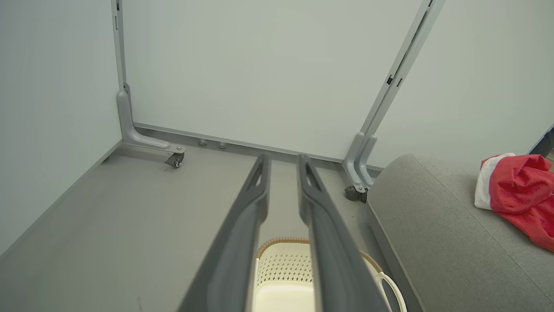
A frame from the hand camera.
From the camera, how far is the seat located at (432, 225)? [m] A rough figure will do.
0.48 meters.
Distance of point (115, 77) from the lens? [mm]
620 millimeters.
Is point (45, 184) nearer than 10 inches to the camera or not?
No.
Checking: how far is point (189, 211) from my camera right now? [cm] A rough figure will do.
66 centimeters.
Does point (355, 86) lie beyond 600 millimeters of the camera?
Yes.
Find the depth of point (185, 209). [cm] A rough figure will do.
66 centimeters.
